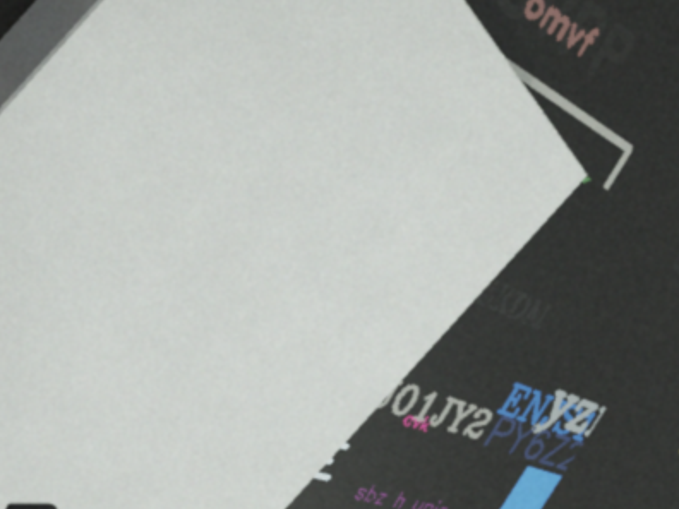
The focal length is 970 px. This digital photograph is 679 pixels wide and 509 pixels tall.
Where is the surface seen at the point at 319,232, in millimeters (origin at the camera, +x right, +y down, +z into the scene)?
(-6, -6, 283)

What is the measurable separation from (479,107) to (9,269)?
0.143 metres

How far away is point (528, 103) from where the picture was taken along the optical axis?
301 mm

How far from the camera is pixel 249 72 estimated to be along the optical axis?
252mm

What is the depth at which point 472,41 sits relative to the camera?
28.1cm

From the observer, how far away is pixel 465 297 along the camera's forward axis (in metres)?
0.323

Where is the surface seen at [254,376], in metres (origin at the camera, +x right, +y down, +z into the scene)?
(-0.026, 0.037, 0.294)

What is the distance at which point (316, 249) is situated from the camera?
28.5cm

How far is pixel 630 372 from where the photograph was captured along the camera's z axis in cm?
44.5

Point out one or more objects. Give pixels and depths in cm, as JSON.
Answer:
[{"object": "box", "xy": [143, 256], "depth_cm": 25.9}]

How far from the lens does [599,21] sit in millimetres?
349

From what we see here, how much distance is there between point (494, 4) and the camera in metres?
0.324

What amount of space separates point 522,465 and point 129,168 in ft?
0.853
